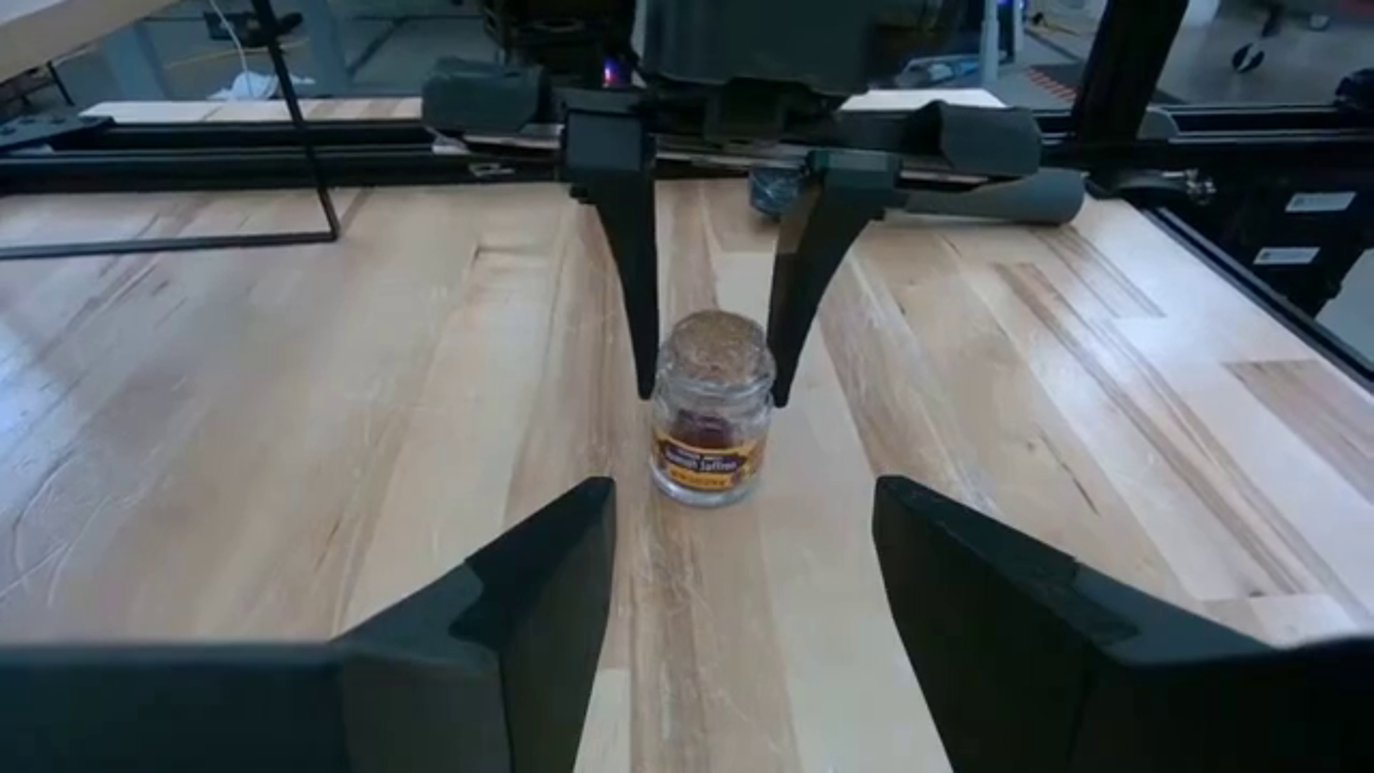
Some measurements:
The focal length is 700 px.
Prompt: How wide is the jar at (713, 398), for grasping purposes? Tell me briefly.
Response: Looks like 38 millimeters.

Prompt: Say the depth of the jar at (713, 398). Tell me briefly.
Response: Maybe 216 millimeters.

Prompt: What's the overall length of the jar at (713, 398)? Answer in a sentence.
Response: My estimate is 68 millimeters.

